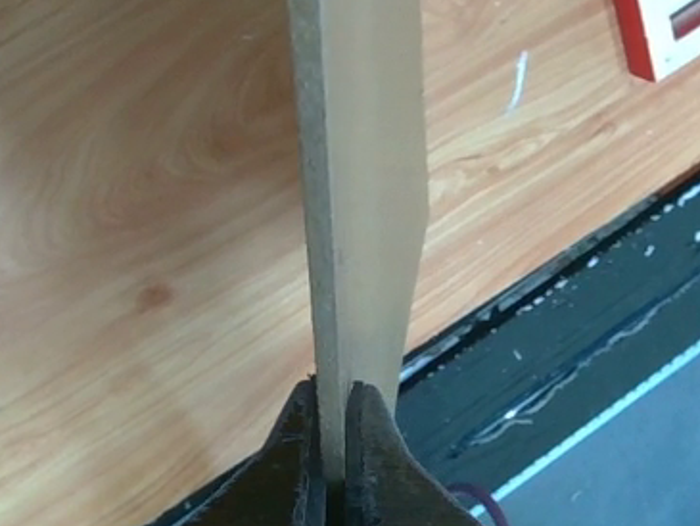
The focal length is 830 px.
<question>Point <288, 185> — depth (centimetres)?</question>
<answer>39.6 cm.</answer>
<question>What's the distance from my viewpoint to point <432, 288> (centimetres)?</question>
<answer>45.8 cm.</answer>
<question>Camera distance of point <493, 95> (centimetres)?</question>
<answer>42.3 cm.</answer>
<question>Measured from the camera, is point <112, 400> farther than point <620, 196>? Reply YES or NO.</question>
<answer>NO.</answer>
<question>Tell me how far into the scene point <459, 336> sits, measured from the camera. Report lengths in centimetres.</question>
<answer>48.6 cm.</answer>
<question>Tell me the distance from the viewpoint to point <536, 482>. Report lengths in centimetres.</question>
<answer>56.1 cm.</answer>
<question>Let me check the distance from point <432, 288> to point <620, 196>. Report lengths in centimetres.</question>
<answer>12.9 cm.</answer>
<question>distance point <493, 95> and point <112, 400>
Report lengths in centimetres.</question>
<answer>24.3 cm.</answer>
